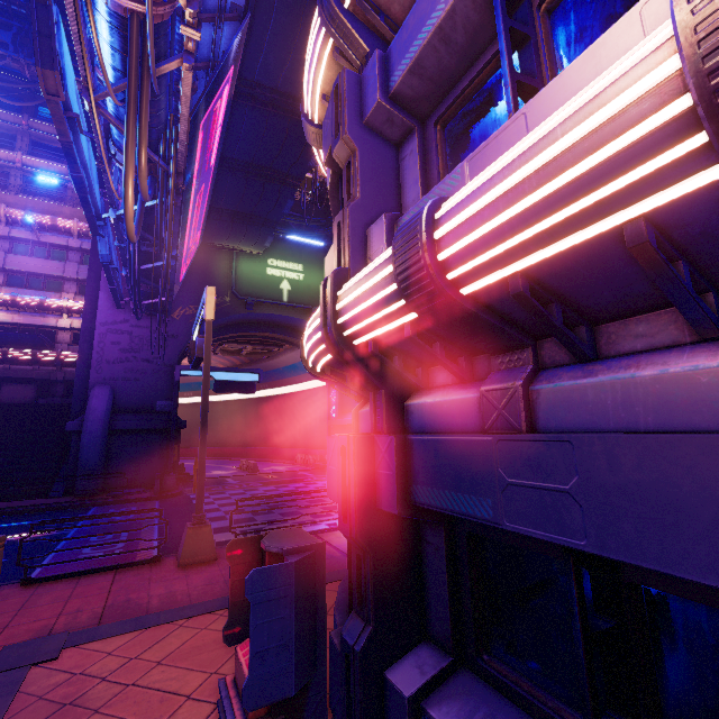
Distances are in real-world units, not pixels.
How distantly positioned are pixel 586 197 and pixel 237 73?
47.5 feet

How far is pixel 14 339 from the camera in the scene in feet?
94.5

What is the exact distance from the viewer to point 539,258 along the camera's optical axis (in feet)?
6.77

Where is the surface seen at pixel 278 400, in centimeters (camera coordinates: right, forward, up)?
(-989, 4366, -498)

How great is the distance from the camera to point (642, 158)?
1502mm

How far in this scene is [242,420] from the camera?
47.5 m

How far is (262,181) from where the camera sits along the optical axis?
1800cm

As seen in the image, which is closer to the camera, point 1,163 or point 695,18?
point 695,18

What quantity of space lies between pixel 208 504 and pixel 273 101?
1747 centimetres

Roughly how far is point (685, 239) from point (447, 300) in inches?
50.2

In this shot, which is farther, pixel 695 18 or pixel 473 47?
pixel 473 47

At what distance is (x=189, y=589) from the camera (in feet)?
23.9

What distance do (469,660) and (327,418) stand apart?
30473 mm

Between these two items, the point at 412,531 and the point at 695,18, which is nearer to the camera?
the point at 695,18

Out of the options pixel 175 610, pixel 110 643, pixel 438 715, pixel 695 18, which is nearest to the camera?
pixel 695 18

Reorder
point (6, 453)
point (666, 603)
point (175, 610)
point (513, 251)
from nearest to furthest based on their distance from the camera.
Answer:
point (513, 251)
point (666, 603)
point (175, 610)
point (6, 453)

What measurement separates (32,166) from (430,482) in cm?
5514

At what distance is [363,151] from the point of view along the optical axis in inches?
180

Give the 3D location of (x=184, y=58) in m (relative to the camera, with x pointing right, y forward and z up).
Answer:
(-3.52, 7.25, 6.06)

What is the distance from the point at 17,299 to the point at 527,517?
41.3 meters

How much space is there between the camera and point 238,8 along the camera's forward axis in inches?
407

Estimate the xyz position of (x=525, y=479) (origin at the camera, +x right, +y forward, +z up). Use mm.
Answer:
(1115, 2420, -805)

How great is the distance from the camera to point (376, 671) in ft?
11.3
